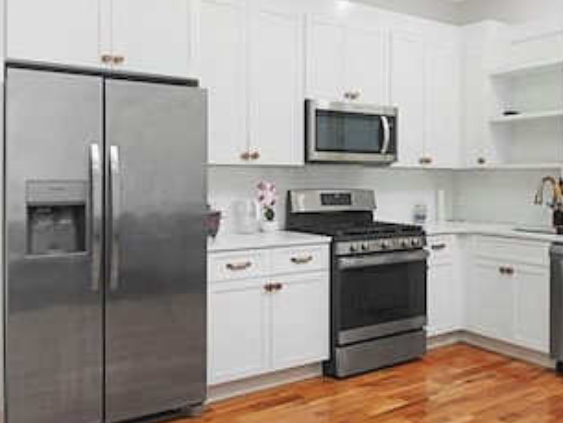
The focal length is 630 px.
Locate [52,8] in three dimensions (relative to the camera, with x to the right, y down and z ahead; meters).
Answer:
(-1.07, -0.96, 3.03)

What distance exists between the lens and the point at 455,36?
16.2 ft

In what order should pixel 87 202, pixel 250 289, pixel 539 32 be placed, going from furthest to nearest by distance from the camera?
1. pixel 539 32
2. pixel 250 289
3. pixel 87 202

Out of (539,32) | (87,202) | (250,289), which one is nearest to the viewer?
(87,202)

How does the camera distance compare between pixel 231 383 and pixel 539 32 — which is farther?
pixel 539 32

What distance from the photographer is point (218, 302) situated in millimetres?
3606

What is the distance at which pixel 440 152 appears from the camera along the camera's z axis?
16.1ft

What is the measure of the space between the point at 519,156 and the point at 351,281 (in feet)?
6.54

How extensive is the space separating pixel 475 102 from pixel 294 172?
1.60 m

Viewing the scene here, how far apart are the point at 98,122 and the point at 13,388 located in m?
1.24

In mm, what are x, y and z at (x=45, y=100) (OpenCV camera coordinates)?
(-1070, -515, 2987)

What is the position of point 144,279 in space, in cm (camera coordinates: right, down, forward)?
(-66, 33, 326)

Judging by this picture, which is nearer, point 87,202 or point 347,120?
point 87,202

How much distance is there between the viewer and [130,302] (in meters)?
3.24

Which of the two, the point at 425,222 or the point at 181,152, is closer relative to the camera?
the point at 181,152

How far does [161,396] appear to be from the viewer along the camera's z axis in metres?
3.37

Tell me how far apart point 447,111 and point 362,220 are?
116 centimetres

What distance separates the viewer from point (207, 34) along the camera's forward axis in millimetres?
3819

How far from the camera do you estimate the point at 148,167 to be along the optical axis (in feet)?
10.6

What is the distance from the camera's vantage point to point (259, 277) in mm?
3732

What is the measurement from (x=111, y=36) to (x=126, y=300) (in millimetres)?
1304

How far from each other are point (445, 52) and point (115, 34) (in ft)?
9.07

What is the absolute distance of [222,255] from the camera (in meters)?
3.59
